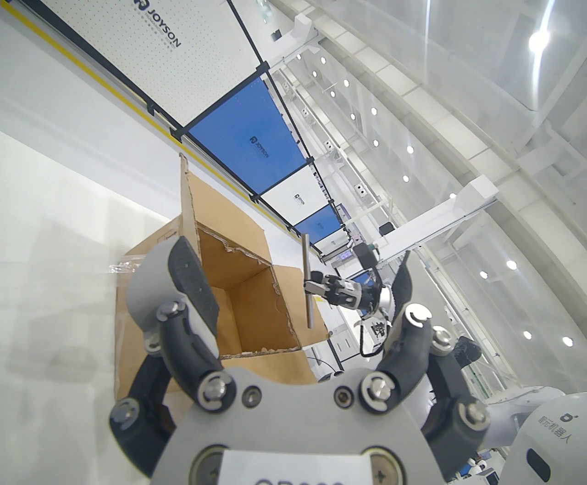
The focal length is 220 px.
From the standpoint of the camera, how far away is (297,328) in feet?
1.737

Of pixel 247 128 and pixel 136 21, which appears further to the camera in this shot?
pixel 247 128

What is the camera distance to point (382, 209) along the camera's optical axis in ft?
23.091

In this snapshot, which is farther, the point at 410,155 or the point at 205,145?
the point at 410,155

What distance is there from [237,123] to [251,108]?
0.743 feet

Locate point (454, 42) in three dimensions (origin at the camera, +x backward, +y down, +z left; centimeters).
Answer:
(-385.2, -391.3, -303.0)

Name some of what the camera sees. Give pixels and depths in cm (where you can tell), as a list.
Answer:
- rod (306, 258)
- box (237, 294): 60.2 cm

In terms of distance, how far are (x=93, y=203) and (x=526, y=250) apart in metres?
6.853

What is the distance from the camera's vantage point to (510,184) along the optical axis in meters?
4.275

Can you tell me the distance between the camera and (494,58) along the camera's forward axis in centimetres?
338.4

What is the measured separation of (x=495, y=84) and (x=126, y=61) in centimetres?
563.2

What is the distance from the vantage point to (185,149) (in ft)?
7.494

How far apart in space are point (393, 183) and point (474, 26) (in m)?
4.072

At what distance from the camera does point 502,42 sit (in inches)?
121.99

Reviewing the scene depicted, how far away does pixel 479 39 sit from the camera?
339.8cm

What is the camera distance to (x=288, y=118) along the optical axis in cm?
264.5

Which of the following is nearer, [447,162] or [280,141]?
[280,141]

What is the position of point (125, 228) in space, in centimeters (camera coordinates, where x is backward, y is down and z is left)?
(-43.8, -3.1, 35.8)
